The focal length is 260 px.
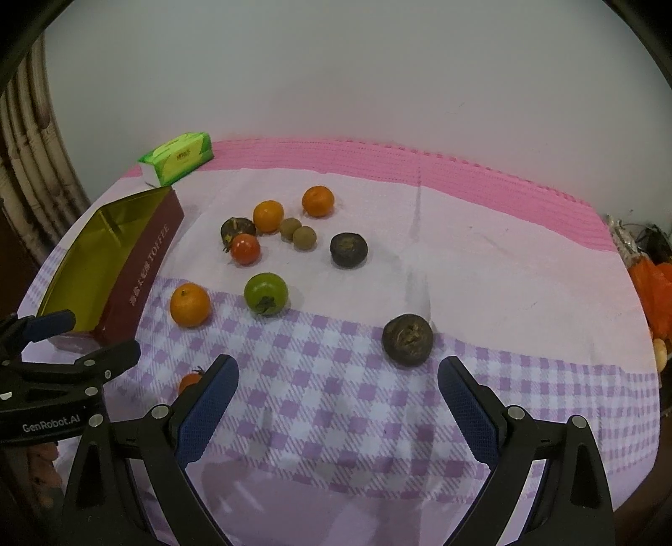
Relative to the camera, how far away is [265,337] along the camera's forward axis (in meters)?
0.213

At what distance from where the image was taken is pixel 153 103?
42.0cm

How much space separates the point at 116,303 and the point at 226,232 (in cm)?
14.5

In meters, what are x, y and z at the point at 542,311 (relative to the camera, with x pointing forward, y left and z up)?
(0.226, -0.233, -0.029)

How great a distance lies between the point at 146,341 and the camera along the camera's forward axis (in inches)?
7.94

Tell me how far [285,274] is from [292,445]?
6.27 inches

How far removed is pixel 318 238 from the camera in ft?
0.938

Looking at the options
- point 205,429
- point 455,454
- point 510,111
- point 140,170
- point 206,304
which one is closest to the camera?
point 205,429

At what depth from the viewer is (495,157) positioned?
1.309 ft

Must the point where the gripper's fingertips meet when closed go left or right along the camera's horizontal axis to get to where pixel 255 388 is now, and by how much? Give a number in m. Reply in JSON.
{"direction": "left", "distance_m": 0.065}

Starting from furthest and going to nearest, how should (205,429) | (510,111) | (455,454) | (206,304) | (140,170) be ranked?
1. (140,170)
2. (510,111)
3. (206,304)
4. (455,454)
5. (205,429)

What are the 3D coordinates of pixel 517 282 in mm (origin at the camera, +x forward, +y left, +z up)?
(251, -211, 5)

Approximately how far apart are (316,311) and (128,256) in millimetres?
206

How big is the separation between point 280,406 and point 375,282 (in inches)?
5.59

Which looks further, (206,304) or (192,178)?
(192,178)

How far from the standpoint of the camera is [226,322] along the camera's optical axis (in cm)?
21.9

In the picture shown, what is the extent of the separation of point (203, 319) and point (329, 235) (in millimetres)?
162

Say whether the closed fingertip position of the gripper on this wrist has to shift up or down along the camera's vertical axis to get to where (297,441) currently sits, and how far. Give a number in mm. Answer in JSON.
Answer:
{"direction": "down", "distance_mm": 76}

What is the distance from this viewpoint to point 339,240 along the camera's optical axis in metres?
0.252

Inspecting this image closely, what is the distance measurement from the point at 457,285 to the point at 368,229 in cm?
11.8

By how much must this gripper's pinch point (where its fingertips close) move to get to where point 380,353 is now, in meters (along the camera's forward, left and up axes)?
(0.076, -0.034, -0.019)

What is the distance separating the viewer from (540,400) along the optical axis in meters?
0.168

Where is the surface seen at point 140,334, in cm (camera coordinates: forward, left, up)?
(20.7, 20.2, -4.9)

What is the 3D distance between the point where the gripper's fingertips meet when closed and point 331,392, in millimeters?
72

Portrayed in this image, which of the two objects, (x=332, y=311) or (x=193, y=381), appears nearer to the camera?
(x=193, y=381)

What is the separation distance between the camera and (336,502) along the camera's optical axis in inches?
5.24
